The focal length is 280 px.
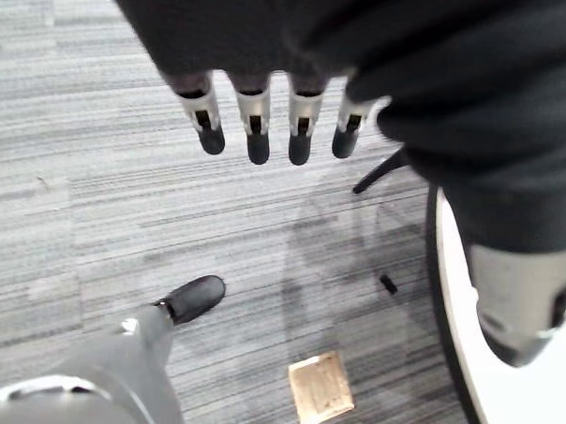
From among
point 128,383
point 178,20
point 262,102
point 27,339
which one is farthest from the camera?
point 27,339

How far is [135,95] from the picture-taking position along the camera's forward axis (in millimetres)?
658

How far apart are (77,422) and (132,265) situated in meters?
0.43

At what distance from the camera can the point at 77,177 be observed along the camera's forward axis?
0.57m

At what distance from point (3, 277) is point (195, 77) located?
640mm

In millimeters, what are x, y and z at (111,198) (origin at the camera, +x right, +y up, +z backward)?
(-342, 26, -573)

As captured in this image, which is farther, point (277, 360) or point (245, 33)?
point (277, 360)

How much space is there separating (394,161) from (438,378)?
0.45 m

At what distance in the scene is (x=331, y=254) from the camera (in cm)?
60.9

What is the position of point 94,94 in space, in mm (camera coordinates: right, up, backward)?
(-416, 260, -642)

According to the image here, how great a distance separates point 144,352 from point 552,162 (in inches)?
14.18

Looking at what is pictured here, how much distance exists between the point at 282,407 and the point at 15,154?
71.4 cm

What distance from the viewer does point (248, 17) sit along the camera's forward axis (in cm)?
5.9

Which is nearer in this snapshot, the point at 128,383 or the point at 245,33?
the point at 245,33

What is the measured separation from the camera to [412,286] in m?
0.61

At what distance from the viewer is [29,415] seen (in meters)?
0.13

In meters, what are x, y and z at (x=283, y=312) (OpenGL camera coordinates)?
(0.001, -0.201, -0.556)

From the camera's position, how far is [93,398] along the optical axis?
163mm

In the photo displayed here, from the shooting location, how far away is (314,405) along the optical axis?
51.4 centimetres

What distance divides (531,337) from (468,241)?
4.3 centimetres

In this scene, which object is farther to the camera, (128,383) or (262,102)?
(128,383)

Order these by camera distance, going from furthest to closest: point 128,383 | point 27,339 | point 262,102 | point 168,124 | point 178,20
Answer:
point 168,124 > point 27,339 > point 128,383 > point 262,102 > point 178,20

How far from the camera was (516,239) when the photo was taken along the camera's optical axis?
6.6cm
